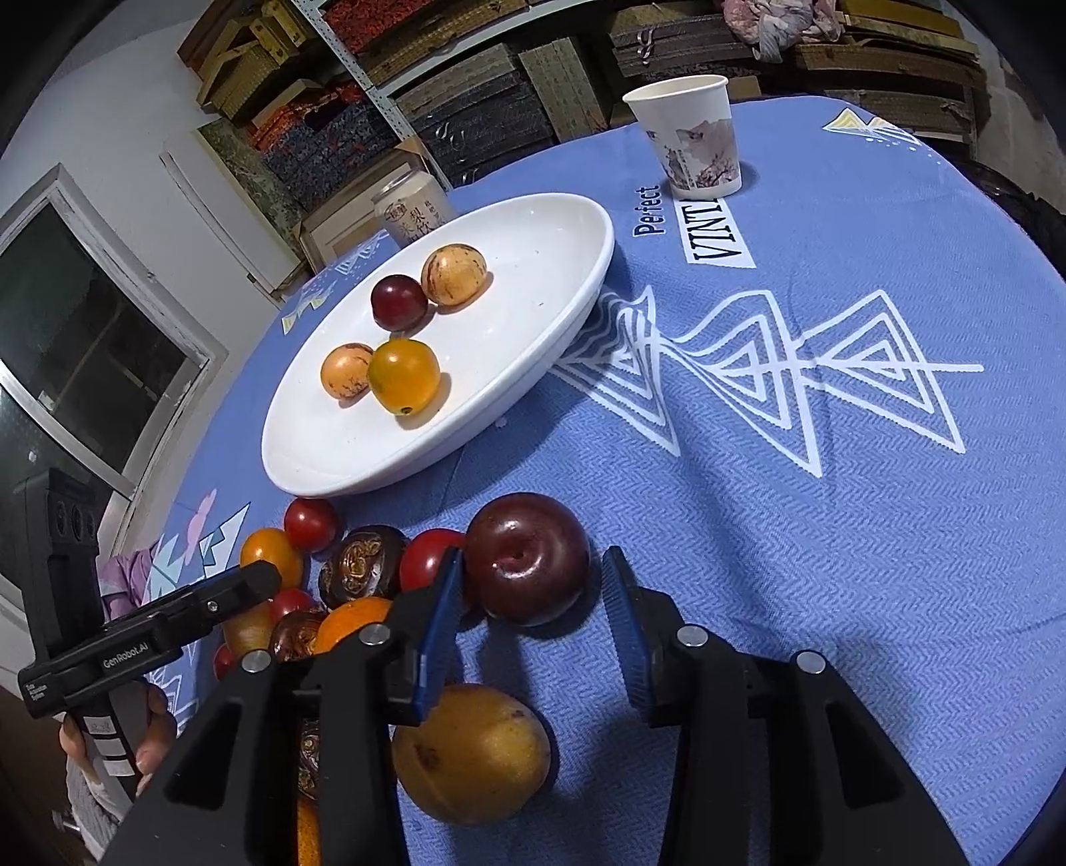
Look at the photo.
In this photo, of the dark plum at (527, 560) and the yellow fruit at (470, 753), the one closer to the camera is the yellow fruit.
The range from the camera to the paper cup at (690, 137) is 0.185m.
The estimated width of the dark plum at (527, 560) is 0.037m.
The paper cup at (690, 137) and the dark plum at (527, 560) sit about 0.257m from each other.
